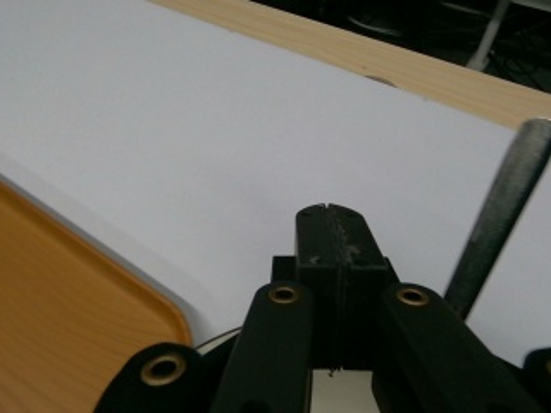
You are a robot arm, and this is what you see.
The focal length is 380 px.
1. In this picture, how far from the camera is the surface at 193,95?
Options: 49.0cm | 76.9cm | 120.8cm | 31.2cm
31.2cm
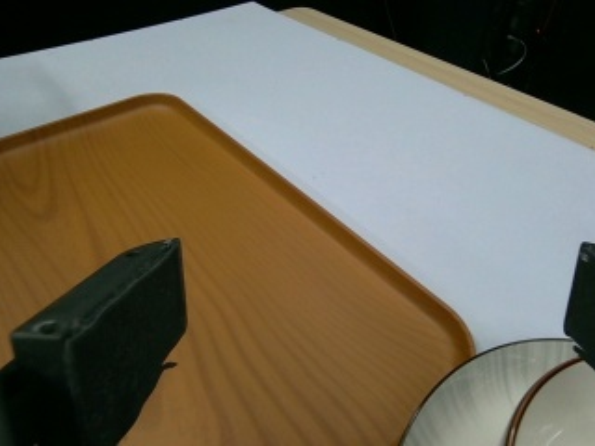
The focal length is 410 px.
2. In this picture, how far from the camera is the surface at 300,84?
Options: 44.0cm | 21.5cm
44.0cm
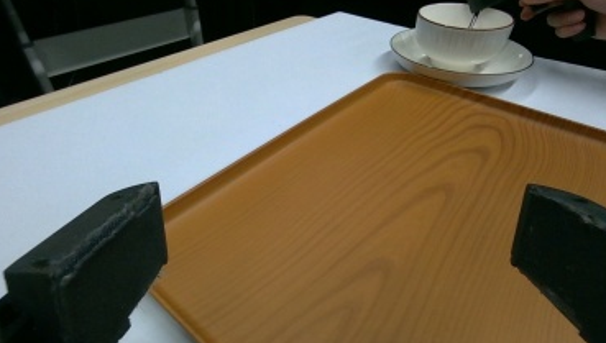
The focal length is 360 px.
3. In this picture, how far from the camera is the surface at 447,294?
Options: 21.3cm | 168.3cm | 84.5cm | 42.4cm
21.3cm
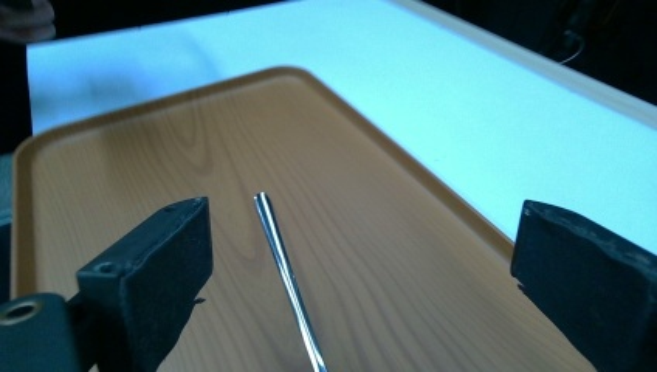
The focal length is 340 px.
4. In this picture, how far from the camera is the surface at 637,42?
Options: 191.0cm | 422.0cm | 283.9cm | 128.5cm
128.5cm
